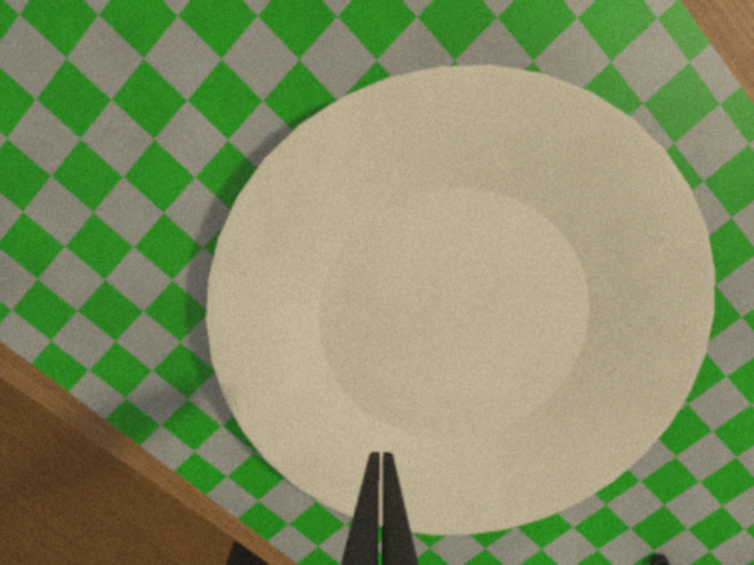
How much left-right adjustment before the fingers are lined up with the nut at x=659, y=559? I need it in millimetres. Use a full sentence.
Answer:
To line the gripper up with the nut at x=659, y=559, it needs to move 157 millimetres to the right.
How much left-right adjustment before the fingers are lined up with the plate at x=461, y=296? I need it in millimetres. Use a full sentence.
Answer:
To line the gripper up with the plate at x=461, y=296, it needs to move 37 millimetres to the right.
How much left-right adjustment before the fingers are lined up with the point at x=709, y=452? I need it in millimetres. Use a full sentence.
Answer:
To line the gripper up with the point at x=709, y=452, it needs to move 174 millimetres to the right.
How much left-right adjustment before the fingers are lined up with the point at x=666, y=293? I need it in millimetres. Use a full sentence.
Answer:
To line the gripper up with the point at x=666, y=293, it needs to move 126 millimetres to the right.
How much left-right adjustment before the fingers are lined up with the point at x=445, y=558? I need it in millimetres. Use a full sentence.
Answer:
To line the gripper up with the point at x=445, y=558, it needs to move 37 millimetres to the right.
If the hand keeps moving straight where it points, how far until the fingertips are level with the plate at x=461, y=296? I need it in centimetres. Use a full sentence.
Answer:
The forward distance from the fingertips along the tool axis to the plate at x=461, y=296 is 9.8 centimetres.
